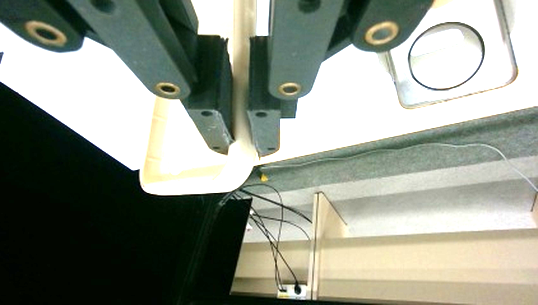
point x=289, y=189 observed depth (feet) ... 6.2
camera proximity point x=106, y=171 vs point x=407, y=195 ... point x=106, y=171
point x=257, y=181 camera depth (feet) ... 6.1
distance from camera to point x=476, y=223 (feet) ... 6.3
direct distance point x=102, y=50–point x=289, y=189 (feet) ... 5.3
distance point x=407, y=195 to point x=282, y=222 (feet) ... 3.3
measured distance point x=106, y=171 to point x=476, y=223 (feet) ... 7.5
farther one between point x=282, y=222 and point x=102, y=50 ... point x=282, y=222
